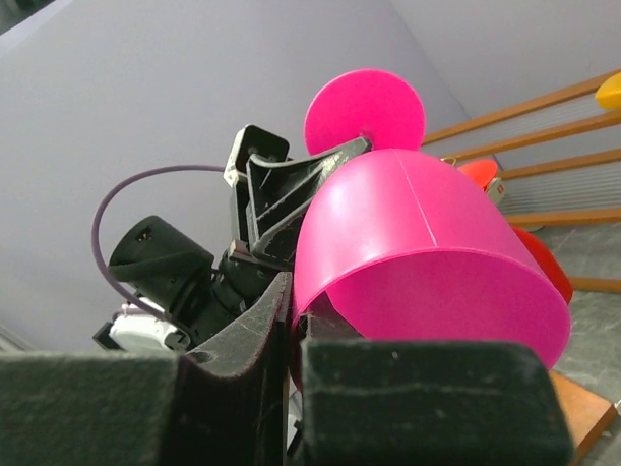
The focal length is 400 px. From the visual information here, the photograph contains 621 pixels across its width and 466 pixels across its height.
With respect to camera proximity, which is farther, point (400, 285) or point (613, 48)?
point (613, 48)

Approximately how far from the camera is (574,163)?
1.952 feet

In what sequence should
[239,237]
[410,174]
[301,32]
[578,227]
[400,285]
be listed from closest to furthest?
[410,174] → [400,285] → [239,237] → [578,227] → [301,32]

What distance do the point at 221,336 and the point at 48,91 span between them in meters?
0.807

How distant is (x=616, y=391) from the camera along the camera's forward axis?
0.480 m

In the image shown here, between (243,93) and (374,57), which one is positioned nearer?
(243,93)

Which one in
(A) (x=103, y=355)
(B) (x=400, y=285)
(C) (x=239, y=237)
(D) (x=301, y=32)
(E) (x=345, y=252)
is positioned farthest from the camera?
(D) (x=301, y=32)

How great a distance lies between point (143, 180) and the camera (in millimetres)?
767

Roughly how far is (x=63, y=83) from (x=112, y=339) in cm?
48.8

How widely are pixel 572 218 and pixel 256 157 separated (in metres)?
0.448

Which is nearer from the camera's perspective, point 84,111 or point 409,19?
point 84,111

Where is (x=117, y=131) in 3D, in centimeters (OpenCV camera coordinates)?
(-35.8, -18.8, 74.3)

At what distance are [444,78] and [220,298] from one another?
0.849 meters

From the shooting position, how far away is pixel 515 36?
71.6cm

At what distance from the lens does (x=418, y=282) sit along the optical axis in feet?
0.531

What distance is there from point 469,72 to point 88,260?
0.871m

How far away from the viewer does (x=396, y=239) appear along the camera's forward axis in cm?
10.1

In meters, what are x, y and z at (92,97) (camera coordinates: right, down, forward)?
(-0.395, -0.246, 0.725)

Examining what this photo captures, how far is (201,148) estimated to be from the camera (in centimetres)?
79.2

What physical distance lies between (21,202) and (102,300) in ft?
0.731

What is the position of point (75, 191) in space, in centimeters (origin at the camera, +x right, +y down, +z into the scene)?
(-43.0, -7.5, 73.4)

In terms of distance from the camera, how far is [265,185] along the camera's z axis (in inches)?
10.22

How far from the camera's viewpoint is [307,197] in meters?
0.224
